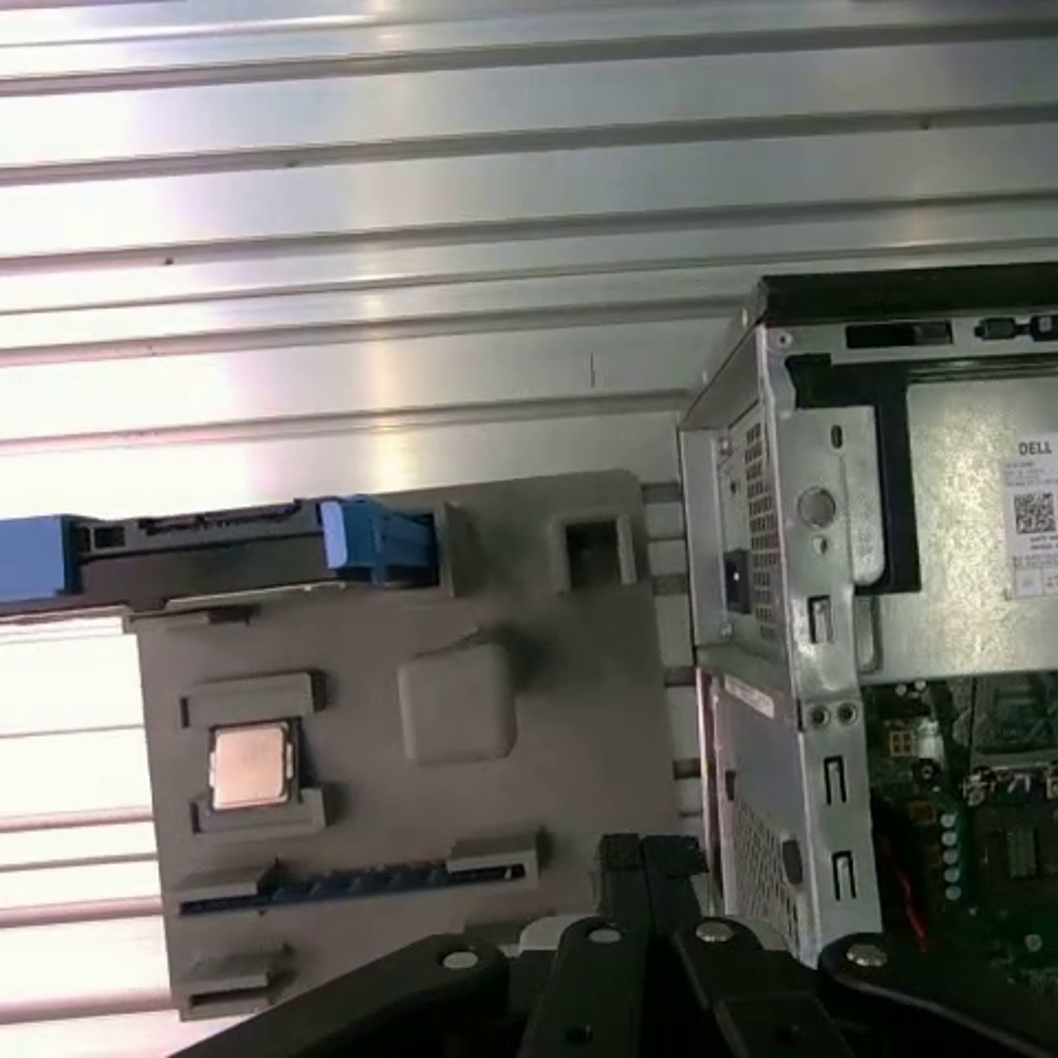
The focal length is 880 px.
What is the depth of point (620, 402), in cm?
38.3
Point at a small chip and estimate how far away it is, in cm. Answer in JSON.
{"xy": [252, 759], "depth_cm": 35.6}
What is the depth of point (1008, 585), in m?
0.222
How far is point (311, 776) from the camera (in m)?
0.364
